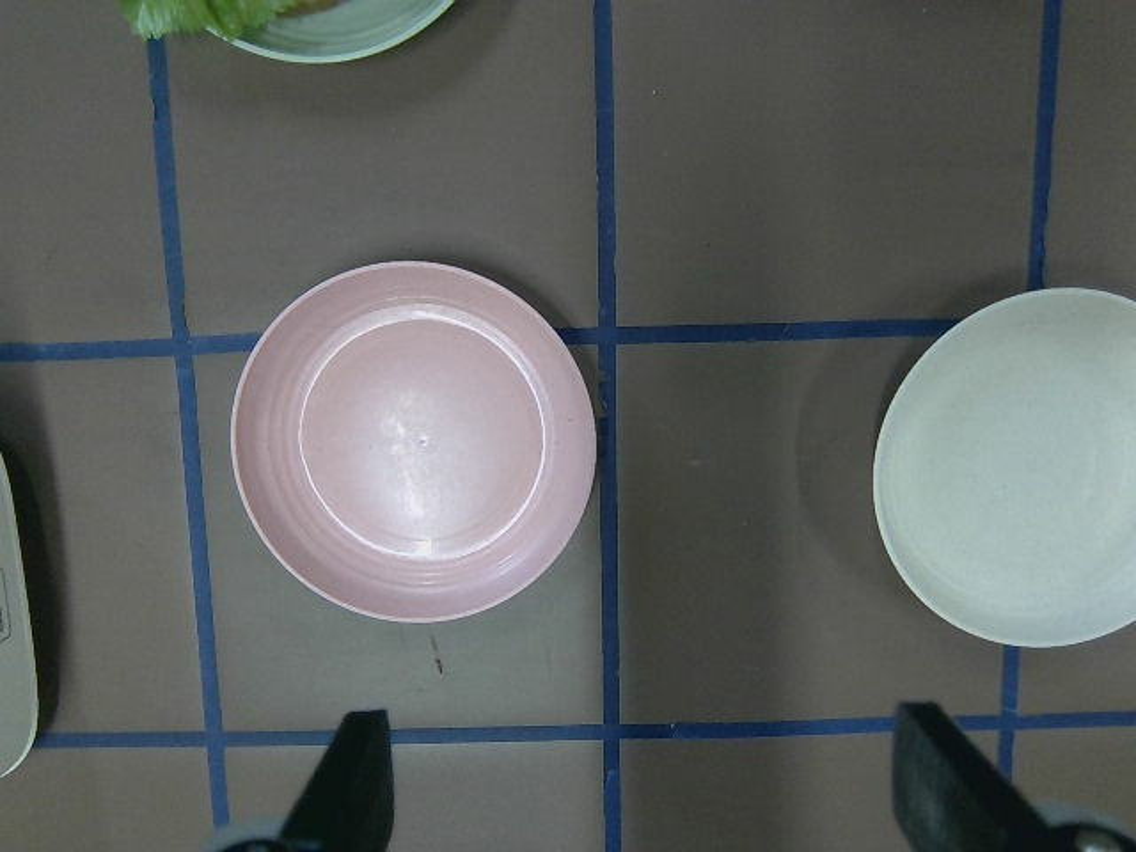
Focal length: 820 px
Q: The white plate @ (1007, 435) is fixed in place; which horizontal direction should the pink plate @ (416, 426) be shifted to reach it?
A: right
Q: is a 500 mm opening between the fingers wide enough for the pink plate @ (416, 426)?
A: yes
